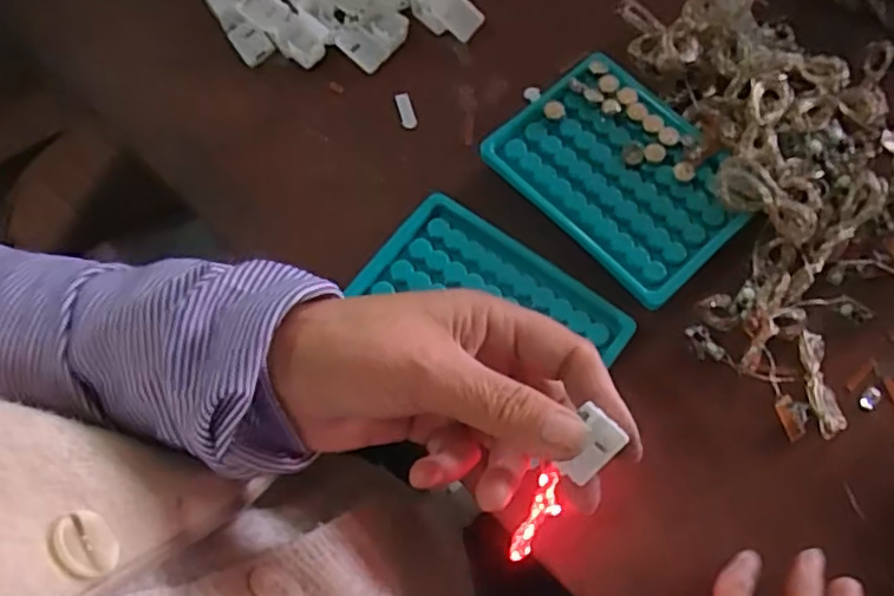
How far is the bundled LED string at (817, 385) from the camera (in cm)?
35.0
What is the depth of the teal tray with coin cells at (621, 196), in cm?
37.6
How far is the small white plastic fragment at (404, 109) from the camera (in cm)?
40.0
